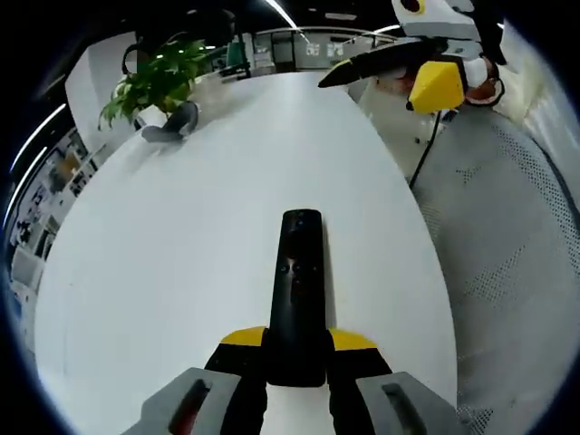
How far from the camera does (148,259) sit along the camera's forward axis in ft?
0.589

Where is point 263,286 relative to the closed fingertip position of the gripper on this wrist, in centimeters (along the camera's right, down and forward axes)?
(-2.9, -0.4, 3.4)

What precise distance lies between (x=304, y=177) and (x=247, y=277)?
144 mm

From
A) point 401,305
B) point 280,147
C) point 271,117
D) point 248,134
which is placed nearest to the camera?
point 401,305

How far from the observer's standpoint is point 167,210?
226 millimetres

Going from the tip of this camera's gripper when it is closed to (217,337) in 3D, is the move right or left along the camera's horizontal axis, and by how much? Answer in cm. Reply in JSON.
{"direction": "left", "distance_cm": 6.6}

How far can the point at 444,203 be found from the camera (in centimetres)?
17.6

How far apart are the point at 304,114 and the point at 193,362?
476 millimetres

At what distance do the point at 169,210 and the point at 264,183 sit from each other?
14.4cm

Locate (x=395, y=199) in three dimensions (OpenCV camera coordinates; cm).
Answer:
(11.4, -3.9, 20.6)

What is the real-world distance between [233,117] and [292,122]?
0.188 metres

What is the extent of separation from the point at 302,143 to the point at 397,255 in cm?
22.9

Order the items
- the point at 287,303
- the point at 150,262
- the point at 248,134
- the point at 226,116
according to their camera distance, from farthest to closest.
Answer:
1. the point at 226,116
2. the point at 248,134
3. the point at 150,262
4. the point at 287,303

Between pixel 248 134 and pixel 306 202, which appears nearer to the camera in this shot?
pixel 306 202

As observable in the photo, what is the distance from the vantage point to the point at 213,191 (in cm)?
23.7

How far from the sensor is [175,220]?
0.213 m

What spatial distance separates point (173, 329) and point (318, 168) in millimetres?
256

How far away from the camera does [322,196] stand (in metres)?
0.217

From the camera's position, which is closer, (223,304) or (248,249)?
(223,304)

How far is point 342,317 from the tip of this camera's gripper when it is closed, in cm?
4.2

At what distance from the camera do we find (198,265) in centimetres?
17.4

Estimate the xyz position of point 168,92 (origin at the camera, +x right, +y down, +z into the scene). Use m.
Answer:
(-0.347, -0.368, 0.311)

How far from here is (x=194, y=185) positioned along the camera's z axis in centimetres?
25.2

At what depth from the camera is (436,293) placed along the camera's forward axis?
137 millimetres

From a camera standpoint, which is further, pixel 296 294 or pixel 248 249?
pixel 248 249

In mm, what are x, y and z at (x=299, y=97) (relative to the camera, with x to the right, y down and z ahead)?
(-1, -417, 485)

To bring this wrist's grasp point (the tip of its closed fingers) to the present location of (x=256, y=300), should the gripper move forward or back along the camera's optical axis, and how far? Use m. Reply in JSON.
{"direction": "forward", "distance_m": 0.027}
